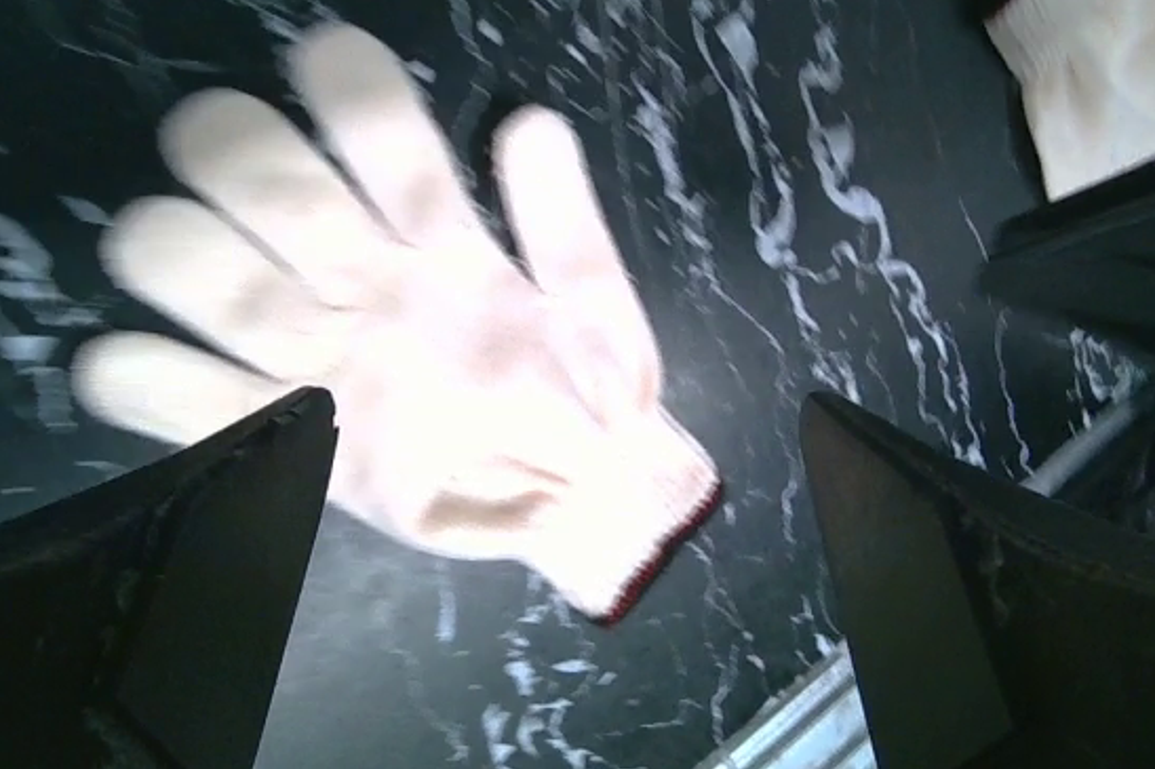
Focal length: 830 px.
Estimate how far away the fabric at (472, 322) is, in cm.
26.4
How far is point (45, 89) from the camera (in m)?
0.214
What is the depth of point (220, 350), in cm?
23.9
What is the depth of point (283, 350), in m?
0.245
